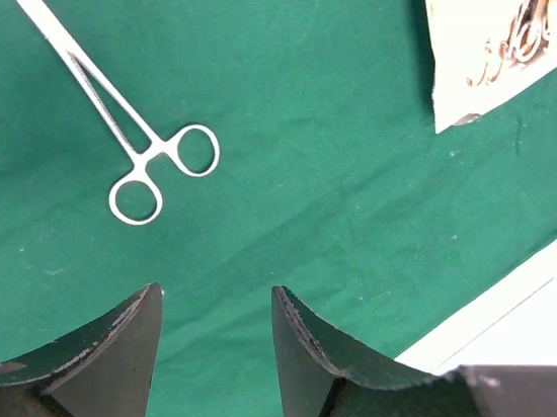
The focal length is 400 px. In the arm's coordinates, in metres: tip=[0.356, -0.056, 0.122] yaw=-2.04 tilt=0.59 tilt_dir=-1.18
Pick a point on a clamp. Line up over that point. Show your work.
Clamp: pixel (57, 39)
Where the gripper would land: (155, 206)
Offset right in the image: about -0.040 m
Offset up in the image: about 0.087 m
Image right, in the arm's axes = (cos(yaw), sin(yaw)) = (cos(-2.04), sin(-2.04)) = (-0.452, -0.892)
Image up, in the arm's axes = (-sin(yaw), cos(yaw)) = (0.892, -0.452)
Move = offset right * image right + offset up * image up = -0.040 * (-0.452, -0.892) + 0.087 * (0.892, -0.452) = (0.096, -0.004) m
Target = tip + move = (0.356, -0.056) + (0.096, -0.004) = (0.452, -0.060) m
Length of the move = sqrt(0.096^2 + (-0.004)^2) = 0.096 m
Lined up to begin with (within 0.02 m)? 0.096 >= 0.02, so no
